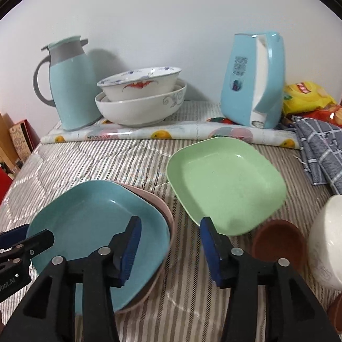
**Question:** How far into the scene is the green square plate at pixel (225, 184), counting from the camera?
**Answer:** 22.1 centimetres

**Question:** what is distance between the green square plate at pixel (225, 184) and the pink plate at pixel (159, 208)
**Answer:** 10.4 centimetres

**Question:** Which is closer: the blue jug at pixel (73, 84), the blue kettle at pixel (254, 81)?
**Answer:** The blue kettle

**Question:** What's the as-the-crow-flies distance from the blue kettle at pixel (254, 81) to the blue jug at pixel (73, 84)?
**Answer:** 37.9 centimetres

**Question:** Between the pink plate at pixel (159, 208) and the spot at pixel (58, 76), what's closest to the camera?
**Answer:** The pink plate at pixel (159, 208)

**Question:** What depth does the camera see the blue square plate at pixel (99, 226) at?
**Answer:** 17.5 centimetres

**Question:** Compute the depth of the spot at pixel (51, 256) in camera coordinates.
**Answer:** 14.0 centimetres

